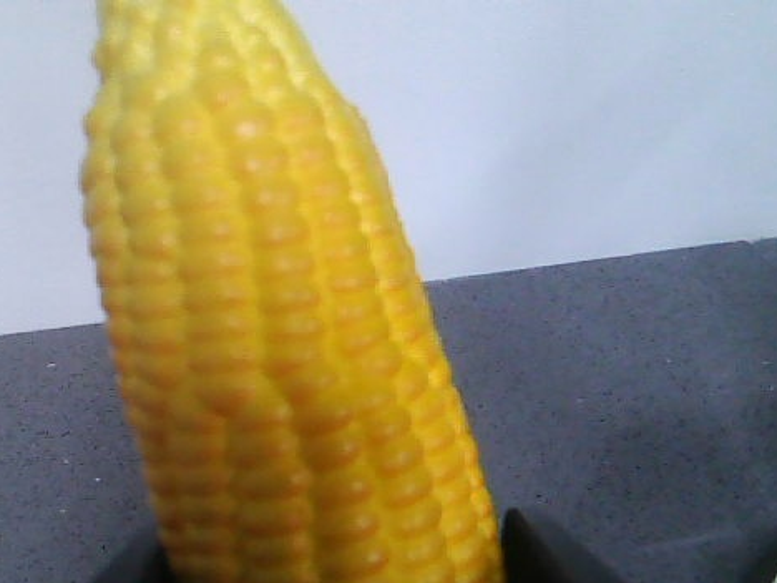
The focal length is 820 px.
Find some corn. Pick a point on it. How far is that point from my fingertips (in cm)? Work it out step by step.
Where the fingertips would meet: pixel (343, 570), depth: about 12.0 cm
Corn: pixel (322, 505), depth: about 9.3 cm
Forward = object depth - fingertip depth = 9.3 - 12.0 = -2.7 cm
Right of the fingertips: about -0.2 cm
Down from the fingertips: about -1.4 cm
Straight-line distance = sqrt(forward^2 + right^2 + down^2) = sqrt((-2.7)^2 + (-0.2)^2 + (-1.4)^2) = 3.0 cm
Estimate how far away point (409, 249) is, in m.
0.105
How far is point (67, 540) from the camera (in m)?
0.479
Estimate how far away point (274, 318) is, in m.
0.090
